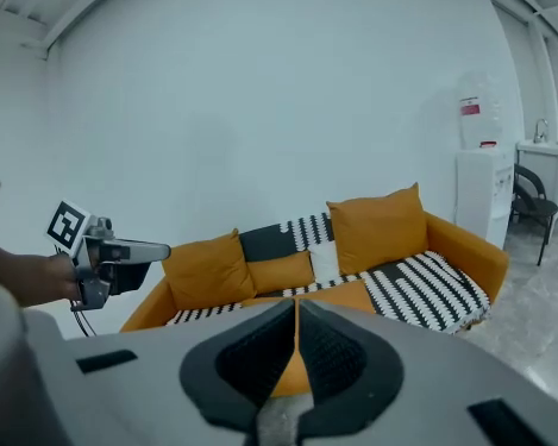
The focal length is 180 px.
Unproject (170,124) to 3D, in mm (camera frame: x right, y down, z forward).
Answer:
(-627, -545, 863)

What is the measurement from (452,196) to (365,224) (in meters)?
0.822

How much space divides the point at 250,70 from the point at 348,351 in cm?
110.3

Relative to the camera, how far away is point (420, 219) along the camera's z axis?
2.434 ft

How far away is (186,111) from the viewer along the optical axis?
0.838 m

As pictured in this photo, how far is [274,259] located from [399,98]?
1.165m

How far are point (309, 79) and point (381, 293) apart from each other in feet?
3.578

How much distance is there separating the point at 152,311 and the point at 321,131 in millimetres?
1292

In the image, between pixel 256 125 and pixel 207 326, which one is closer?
pixel 207 326

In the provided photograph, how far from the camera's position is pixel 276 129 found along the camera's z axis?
33.67 inches

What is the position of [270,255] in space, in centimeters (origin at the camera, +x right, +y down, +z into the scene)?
(-4.7, 17.8, 98.9)

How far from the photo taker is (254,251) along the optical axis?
3.302 feet

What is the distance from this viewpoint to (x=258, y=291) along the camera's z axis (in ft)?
3.024

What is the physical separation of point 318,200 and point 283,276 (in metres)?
0.451

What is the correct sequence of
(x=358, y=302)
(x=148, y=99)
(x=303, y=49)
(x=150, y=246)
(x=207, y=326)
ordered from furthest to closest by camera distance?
1. (x=148, y=99)
2. (x=303, y=49)
3. (x=358, y=302)
4. (x=150, y=246)
5. (x=207, y=326)

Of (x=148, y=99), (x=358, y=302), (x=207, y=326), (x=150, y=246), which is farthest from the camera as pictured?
(x=148, y=99)

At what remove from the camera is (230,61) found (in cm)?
73.4

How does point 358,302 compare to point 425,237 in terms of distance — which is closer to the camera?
point 358,302

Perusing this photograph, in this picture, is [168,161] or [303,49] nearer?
[303,49]

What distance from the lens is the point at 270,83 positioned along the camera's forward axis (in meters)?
0.774

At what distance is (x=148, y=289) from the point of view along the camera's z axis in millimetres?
1268

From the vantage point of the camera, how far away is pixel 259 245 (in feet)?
3.294

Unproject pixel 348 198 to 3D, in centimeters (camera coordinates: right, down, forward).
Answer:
(39.0, -14.0, 96.1)
